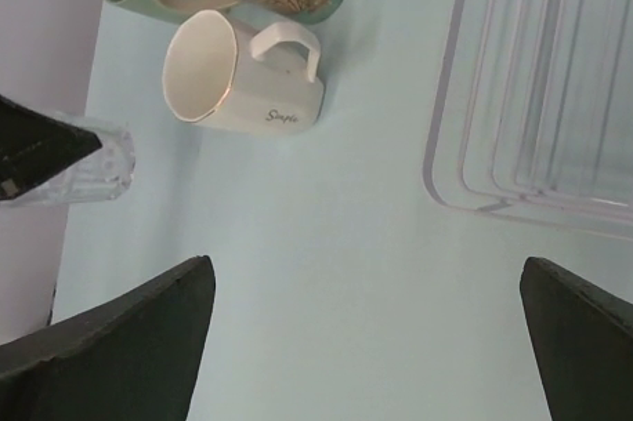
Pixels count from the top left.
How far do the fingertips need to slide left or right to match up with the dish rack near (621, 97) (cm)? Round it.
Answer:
15cm right
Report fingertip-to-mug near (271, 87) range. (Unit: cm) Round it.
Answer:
Approx. 28cm
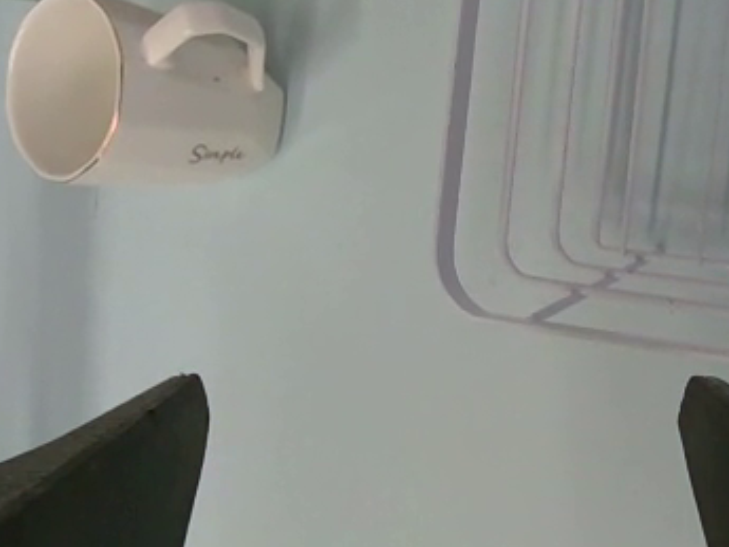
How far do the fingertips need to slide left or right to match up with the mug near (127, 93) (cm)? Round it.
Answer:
13cm left
